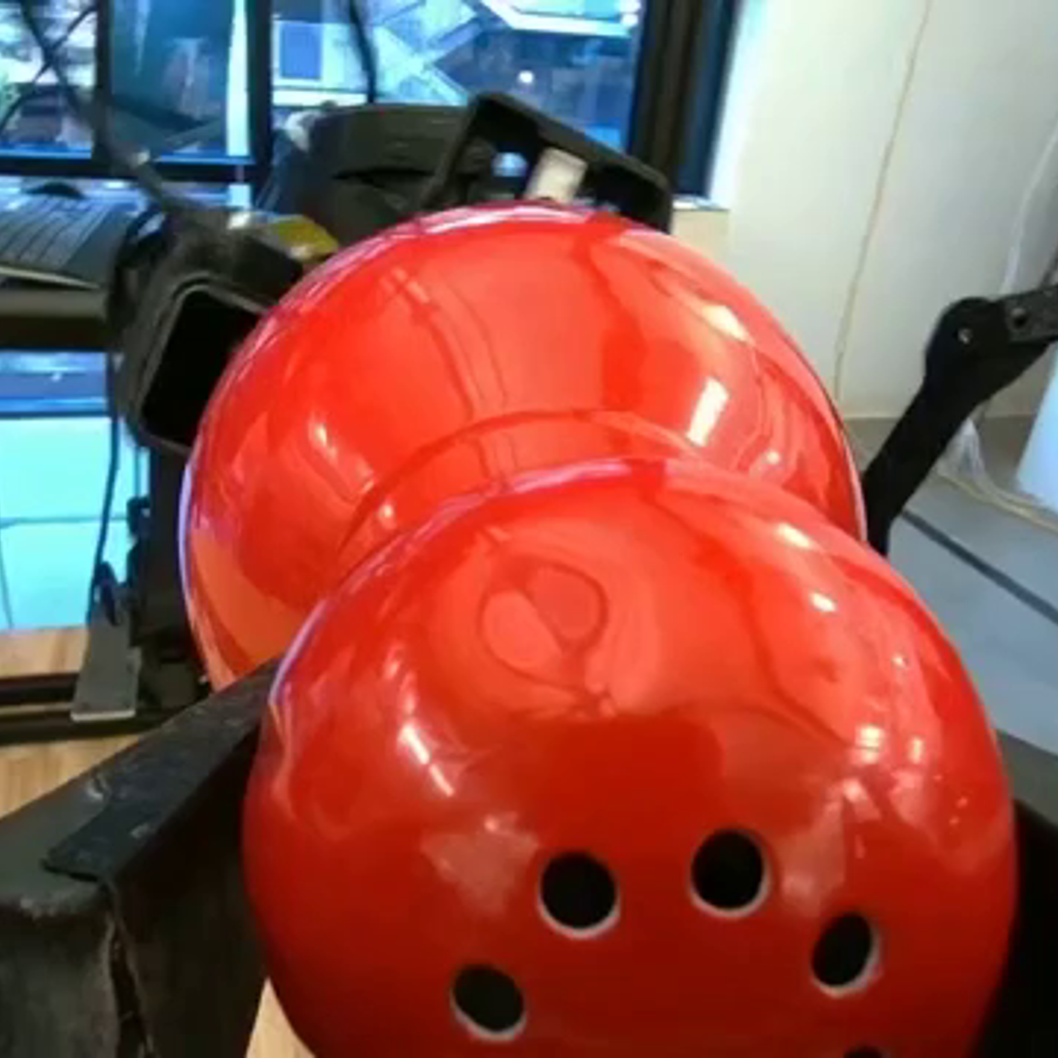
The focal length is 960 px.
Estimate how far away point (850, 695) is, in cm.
6.4
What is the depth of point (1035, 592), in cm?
265.8
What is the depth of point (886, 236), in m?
3.17
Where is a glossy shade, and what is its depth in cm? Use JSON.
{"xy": [624, 692], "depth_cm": 6.5}
